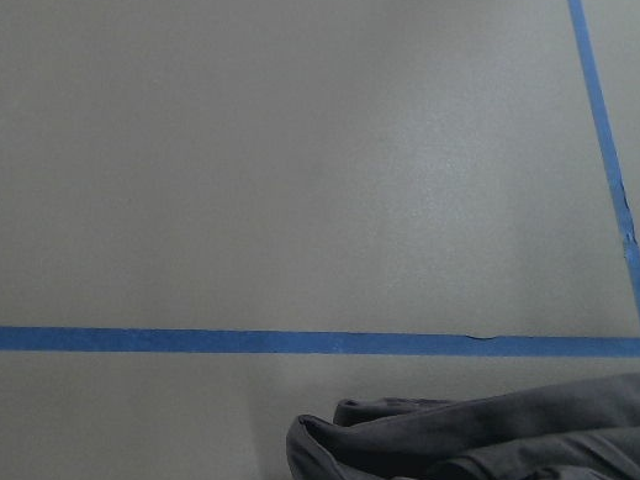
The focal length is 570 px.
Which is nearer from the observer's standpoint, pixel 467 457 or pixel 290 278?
pixel 467 457

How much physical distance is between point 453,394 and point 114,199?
184mm

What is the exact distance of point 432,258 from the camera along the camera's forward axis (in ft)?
0.95

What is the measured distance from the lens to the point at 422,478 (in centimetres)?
24.0

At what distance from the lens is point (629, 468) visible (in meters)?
0.26

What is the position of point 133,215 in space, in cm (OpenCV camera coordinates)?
(-8.8, -1.2, 27.1)

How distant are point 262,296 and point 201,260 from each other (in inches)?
1.30

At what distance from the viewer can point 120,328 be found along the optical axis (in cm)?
25.2

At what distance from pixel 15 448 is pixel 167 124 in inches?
6.32

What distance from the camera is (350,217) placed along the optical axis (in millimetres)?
290

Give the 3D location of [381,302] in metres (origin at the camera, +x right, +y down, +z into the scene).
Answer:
(0.030, 0.030, 0.277)

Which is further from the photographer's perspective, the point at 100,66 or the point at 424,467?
the point at 100,66

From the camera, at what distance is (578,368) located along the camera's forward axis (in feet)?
0.93

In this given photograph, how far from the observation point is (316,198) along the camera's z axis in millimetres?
291

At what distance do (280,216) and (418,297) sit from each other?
3.11 inches

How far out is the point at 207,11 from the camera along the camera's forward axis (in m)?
0.32

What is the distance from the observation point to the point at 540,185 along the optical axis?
31.7cm

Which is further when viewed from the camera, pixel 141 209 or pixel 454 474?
pixel 141 209

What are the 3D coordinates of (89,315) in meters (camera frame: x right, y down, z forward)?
(-0.101, 0.033, 0.252)

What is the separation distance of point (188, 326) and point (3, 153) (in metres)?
0.12

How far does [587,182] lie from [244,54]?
20.5cm

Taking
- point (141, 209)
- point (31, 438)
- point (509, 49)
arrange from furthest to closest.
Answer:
1. point (509, 49)
2. point (141, 209)
3. point (31, 438)

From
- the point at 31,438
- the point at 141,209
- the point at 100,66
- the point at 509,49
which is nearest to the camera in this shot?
the point at 31,438
